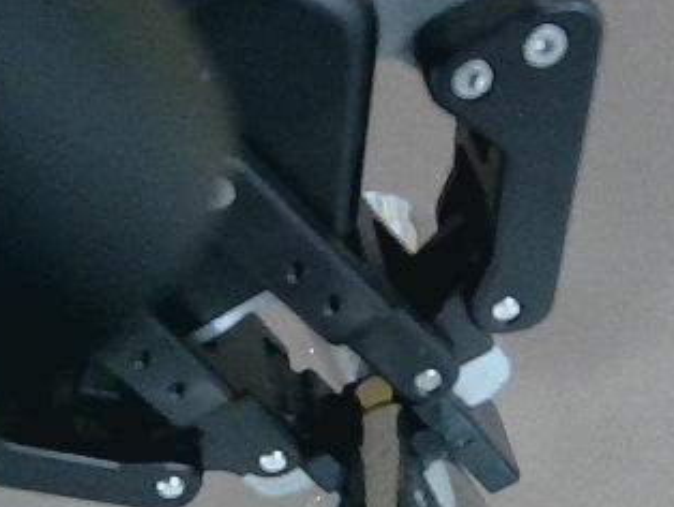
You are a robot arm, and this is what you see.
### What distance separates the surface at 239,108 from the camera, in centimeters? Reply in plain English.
The surface at 239,108 appears at a camera distance of 11 centimeters.

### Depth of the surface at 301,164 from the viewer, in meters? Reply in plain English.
The surface at 301,164 appears at a camera distance of 0.12 meters.

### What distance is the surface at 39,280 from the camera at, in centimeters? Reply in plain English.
Looking through the camera, the surface at 39,280 is about 5 centimeters away.

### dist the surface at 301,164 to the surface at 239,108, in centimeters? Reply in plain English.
The surface at 301,164 and the surface at 239,108 sit about 1 centimeter from each other.

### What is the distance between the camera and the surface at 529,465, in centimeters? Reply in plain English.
Measured from the camera, the surface at 529,465 is 31 centimeters away.

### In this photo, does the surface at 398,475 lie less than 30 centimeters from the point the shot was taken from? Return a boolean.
true

